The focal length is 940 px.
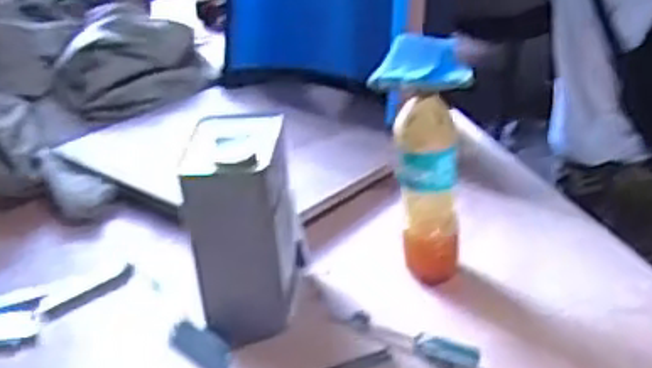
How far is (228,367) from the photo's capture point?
1.130 metres

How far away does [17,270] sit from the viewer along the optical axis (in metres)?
1.381

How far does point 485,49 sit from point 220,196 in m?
1.772

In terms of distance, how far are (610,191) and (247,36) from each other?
772 mm

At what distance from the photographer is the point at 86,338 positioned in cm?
123.2

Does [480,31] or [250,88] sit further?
[480,31]

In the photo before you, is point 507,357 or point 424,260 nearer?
point 507,357

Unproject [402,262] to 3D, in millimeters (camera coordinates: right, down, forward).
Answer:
(104, 105, 1260)

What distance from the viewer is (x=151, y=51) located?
1.886 m

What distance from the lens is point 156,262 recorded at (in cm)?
137.6

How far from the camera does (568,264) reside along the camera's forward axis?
122.8 cm

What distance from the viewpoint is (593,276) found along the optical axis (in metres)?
1.200

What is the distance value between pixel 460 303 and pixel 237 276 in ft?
0.934

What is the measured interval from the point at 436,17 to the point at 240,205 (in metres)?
0.576

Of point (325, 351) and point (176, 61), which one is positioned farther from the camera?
point (176, 61)

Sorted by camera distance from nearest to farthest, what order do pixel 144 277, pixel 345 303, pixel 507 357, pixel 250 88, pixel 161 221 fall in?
pixel 507 357 < pixel 345 303 < pixel 144 277 < pixel 161 221 < pixel 250 88

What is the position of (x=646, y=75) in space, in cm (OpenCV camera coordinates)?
(46.4, -15.8, 132.6)

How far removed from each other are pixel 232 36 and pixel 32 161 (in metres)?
0.461

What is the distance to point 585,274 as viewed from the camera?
1.207m

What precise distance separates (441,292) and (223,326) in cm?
27.9

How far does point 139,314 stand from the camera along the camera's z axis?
126.3 cm

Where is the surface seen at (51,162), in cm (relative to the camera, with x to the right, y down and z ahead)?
(-45.2, -3.5, 160.7)

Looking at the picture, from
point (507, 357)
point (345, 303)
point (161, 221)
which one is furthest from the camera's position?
point (161, 221)
